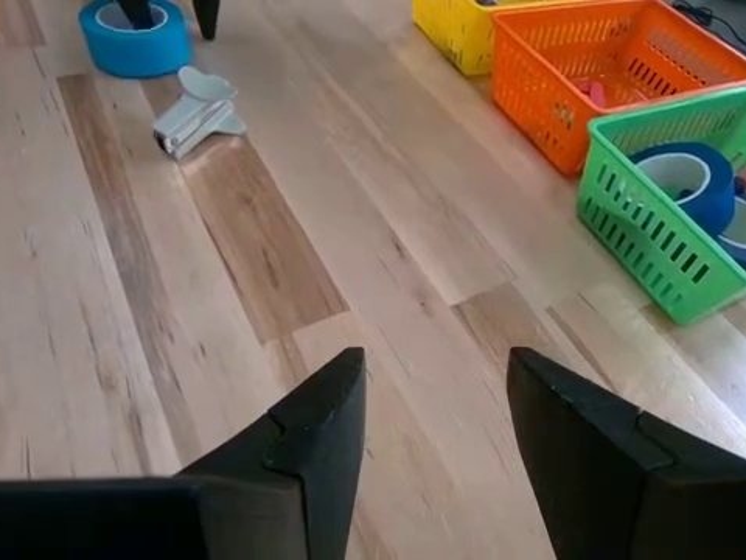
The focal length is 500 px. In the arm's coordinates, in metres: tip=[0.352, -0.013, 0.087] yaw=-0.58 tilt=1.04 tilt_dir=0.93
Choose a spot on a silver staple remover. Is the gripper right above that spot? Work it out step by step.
Silver staple remover: at (202, 115)
Spot straight below the gripper: (402, 498)
Offset right in the picture ≈ -0.114 m
Offset up in the picture ≈ 0.190 m
Picture right, in the arm's axes = (cos(yaw), sin(yaw)) = (cos(-0.58), sin(-0.58)) = (0.836, -0.548)
Picture up, in the arm's axes = (-sin(yaw), cos(yaw)) = (0.548, 0.836)
Move = offset right * picture right + offset up * picture up = -0.114 * (0.836, -0.548) + 0.190 * (0.548, 0.836) = (0.009, 0.221) m
Target = tip + move = (0.352, -0.013) + (0.009, 0.221) = (0.361, 0.208) m
Distance to move = sqrt(0.009^2 + 0.221^2) = 0.221 m
Lined up (within 0.02 m)? 0.221 >= 0.02, so no
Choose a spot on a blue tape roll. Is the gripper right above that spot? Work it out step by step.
Blue tape roll: at (146, 53)
Spot straight below the gripper: (402, 498)
Offset right in the picture ≈ -0.162 m
Offset up in the picture ≈ 0.251 m
Picture right, in the arm's axes = (cos(yaw), sin(yaw)) = (cos(-0.58), sin(-0.58)) = (0.836, -0.548)
Picture up, in the arm's axes = (-sin(yaw), cos(yaw)) = (0.548, 0.836)
Move = offset right * picture right + offset up * picture up = -0.162 * (0.836, -0.548) + 0.251 * (0.548, 0.836) = (0.002, 0.299) m
Target = tip + move = (0.352, -0.013) + (0.002, 0.299) = (0.354, 0.286) m
Distance to move = sqrt(0.002^2 + 0.299^2) = 0.299 m
Lined up (within 0.02 m)? 0.299 >= 0.02, so no
